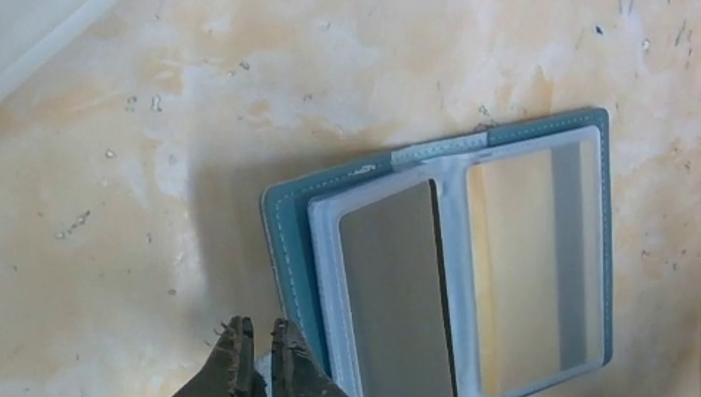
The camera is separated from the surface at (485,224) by 22.0 centimeters.
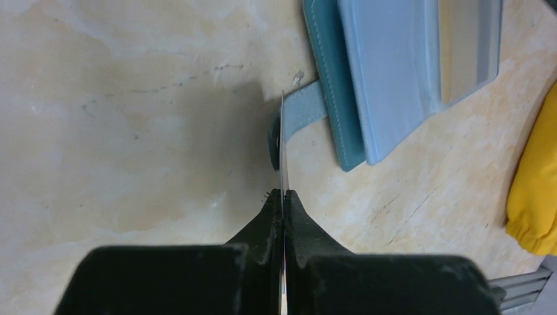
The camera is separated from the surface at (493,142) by 26.8 centimeters.
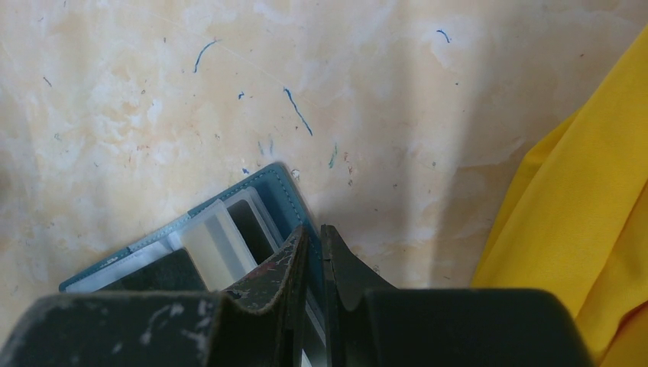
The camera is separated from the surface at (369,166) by 14.3 centimeters.
